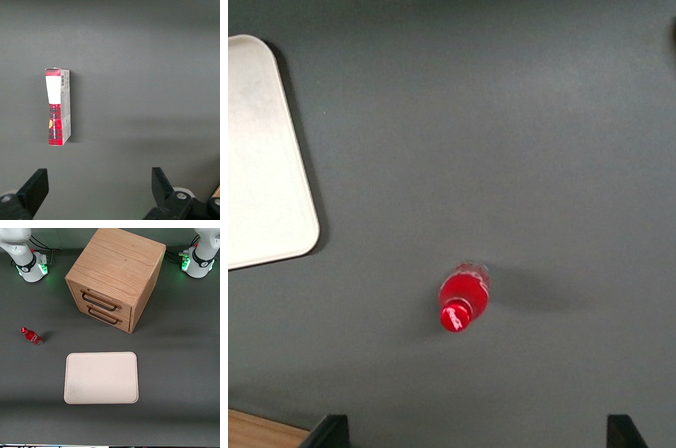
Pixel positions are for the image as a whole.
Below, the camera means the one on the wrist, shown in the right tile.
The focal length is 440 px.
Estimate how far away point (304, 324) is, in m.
0.594
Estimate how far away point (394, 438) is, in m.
0.622
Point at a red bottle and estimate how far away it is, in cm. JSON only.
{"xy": [462, 298], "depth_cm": 45.2}
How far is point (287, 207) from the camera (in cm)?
56.7
